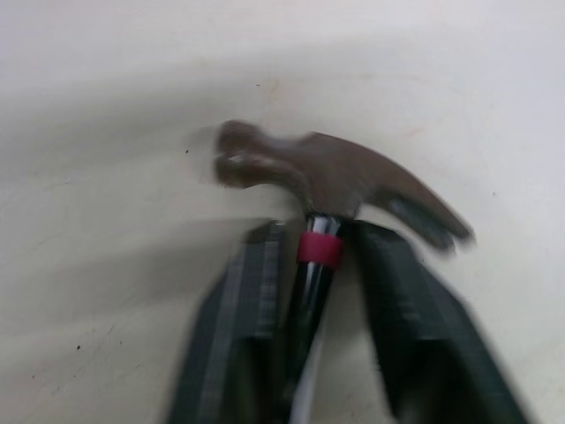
<question>Of the spot at pixel (485, 344) and the spot at pixel (55, 326), which sits deeper in the scene?
Options: the spot at pixel (55, 326) | the spot at pixel (485, 344)</question>
<answer>the spot at pixel (55, 326)</answer>
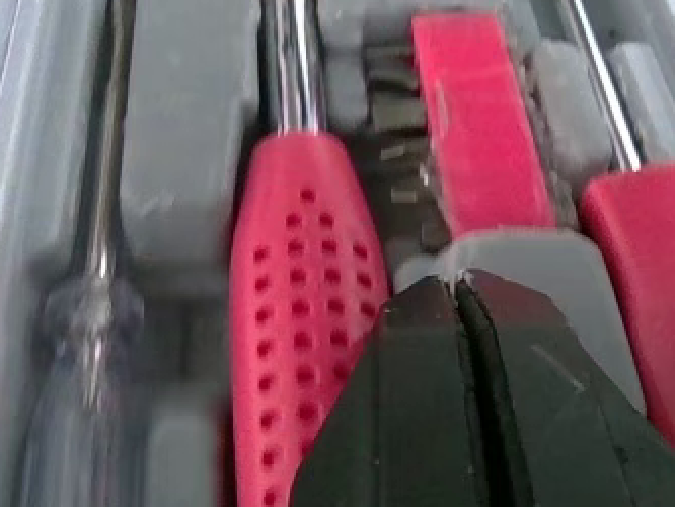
<question>Of the spot at pixel (453, 329) and the spot at pixel (165, 71), which sits deeper in the scene?
Options: the spot at pixel (165, 71) | the spot at pixel (453, 329)</question>
<answer>the spot at pixel (165, 71)</answer>
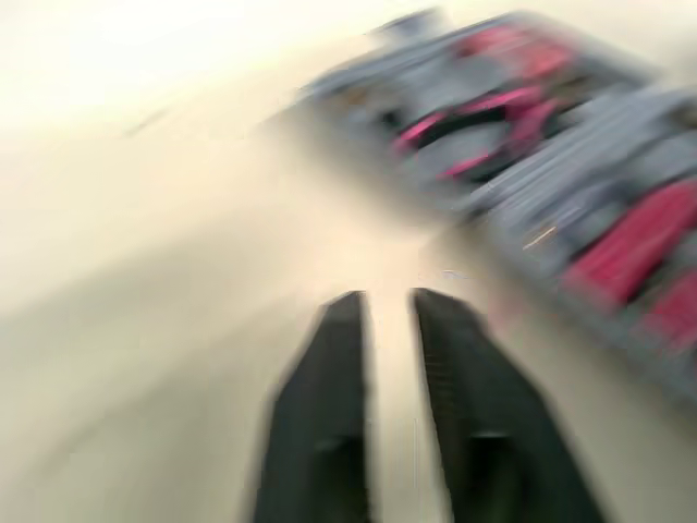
<question>Of the spot at pixel (576, 184) and the spot at pixel (454, 64), which sits deeper in the scene?
Options: the spot at pixel (454, 64) | the spot at pixel (576, 184)</question>
<answer>the spot at pixel (454, 64)</answer>
